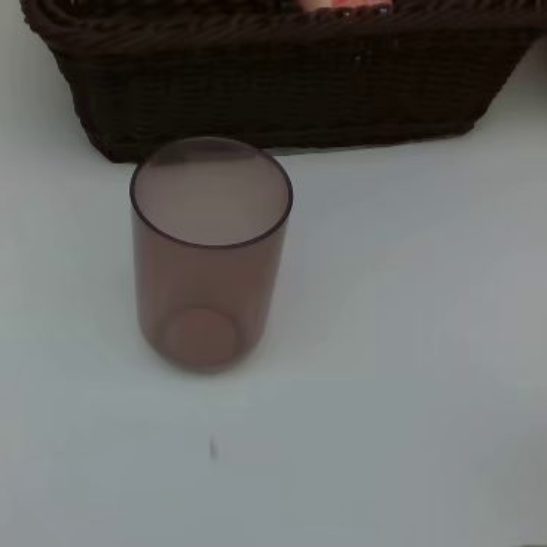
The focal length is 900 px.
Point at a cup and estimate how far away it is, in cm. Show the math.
Pixel: (211, 199)
Edge pixels: (211, 137), (211, 370)
Size in pixels = 370 - 137 = 233 px
Actual size ≈ 10.7 cm
Depth = focal length · actual size / size in pixels = 900 · 10.7 / 233 = 41.3 cm
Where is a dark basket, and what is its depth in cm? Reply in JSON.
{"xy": [262, 73], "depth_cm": 47.4}
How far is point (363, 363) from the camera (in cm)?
44.4
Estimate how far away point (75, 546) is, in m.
0.377
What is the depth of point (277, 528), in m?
0.386
